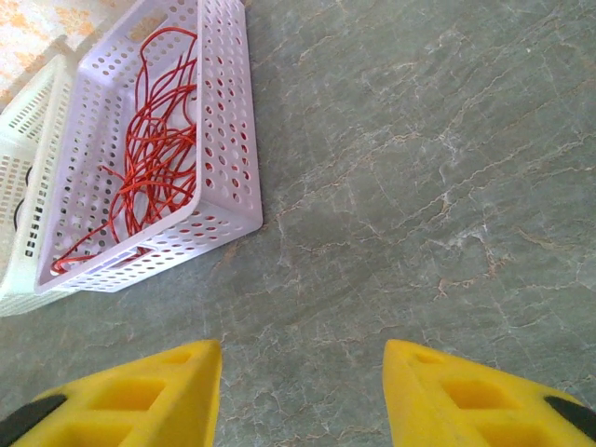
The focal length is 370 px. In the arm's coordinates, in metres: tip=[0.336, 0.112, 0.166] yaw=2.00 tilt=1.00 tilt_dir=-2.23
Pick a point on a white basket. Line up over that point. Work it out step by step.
White basket: pixel (224, 211)
Where the gripper would land: (457, 364)
Offset right in the image: about -0.140 m
Offset up in the image: about 0.110 m
Image right, in the arm's axes = (cos(yaw), sin(yaw)) = (cos(2.00), sin(2.00)) = (-0.416, 0.909)
Image up, in the arm's axes = (-sin(yaw), cos(yaw)) = (-0.909, -0.416)
Move = offset right * image right + offset up * image up = -0.140 * (-0.416, 0.909) + 0.110 * (-0.909, -0.416) = (-0.042, -0.173) m
Target = tip + move = (0.336, 0.112) + (-0.042, -0.173) = (0.294, -0.061) m
Length of the move = sqrt((-0.042)^2 + (-0.173)^2) = 0.178 m
Lined up before moving (within 0.02 m)? 0.178 >= 0.02, so no
